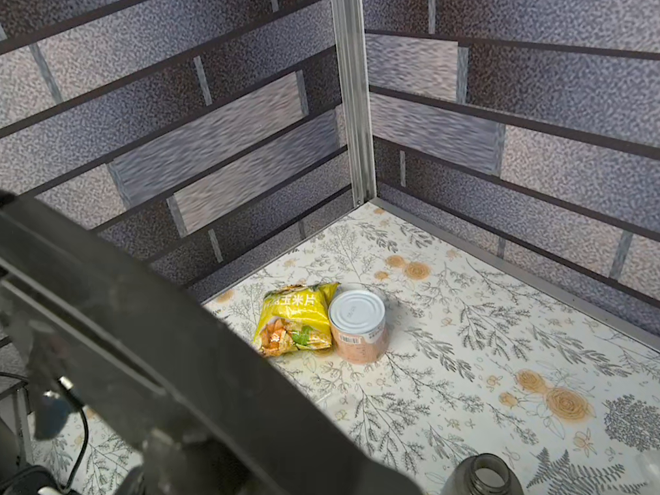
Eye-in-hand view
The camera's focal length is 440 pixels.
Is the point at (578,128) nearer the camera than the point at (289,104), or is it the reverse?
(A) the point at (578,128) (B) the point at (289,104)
A
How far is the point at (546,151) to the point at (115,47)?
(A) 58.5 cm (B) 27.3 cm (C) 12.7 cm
A
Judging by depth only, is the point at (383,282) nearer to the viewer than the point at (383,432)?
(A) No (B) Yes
A
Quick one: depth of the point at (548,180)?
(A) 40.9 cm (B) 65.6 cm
B
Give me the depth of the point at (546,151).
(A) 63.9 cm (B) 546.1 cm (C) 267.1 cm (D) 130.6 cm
A
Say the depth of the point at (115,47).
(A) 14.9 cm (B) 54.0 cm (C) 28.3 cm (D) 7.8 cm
B
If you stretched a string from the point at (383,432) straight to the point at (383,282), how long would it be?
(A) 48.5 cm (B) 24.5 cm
B
